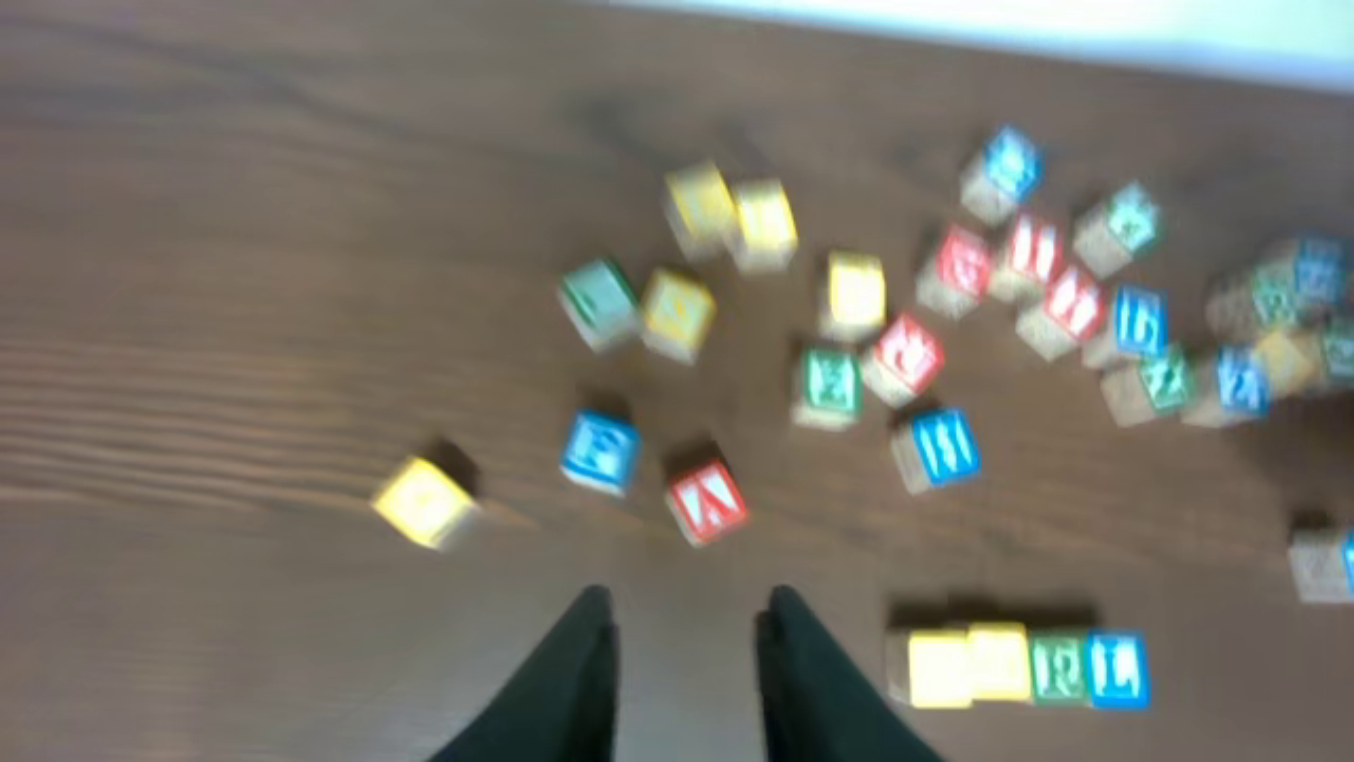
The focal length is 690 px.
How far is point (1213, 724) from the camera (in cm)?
36.2
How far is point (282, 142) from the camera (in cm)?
40.0
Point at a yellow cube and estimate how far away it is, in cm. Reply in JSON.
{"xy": [419, 500], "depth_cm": 32.3}
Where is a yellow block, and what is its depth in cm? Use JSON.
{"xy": [999, 644], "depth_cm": 33.3}
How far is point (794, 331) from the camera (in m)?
0.400
